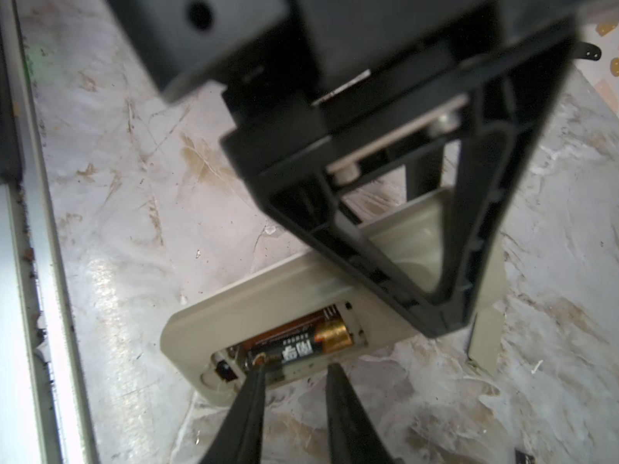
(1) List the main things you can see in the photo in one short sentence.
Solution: I can see a black gripper, a pale remote control with its battery compartment open, a battery, a loose pale cover piece, a metal rail and a marbled surface.
(2) Of the two, the spot at pixel (373, 255) and the spot at pixel (48, 198), which is closest to the camera? Return JSON.
Solution: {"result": "spot at pixel (373, 255)"}
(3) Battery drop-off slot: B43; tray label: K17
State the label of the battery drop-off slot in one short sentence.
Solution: The battery drop-off slot is B43.
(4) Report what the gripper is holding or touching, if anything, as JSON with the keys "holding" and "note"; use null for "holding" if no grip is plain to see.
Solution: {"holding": null, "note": "The gripper is over a pale remote control, but no grip on it is plain to see."}
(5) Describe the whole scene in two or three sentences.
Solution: A black gripper reaches over a pale plastic remote control lying on a grey marbled surface with brown veins. The remote's battery compartment is open, showing a black and copper-coloured battery inside. A metal rail runs along the left side, and a small pale plastic piece lies to the right of the remote.
(6) what depth is the slim pale plastic remote control located at (252, 317) at
[centimetres] Return JSON.
Solution: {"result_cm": 9.5}
(7) What's the z-distance of the grey marbled table located at (123, 201) from the camera in centimetres? Return JSON.
Solution: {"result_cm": 18.3}
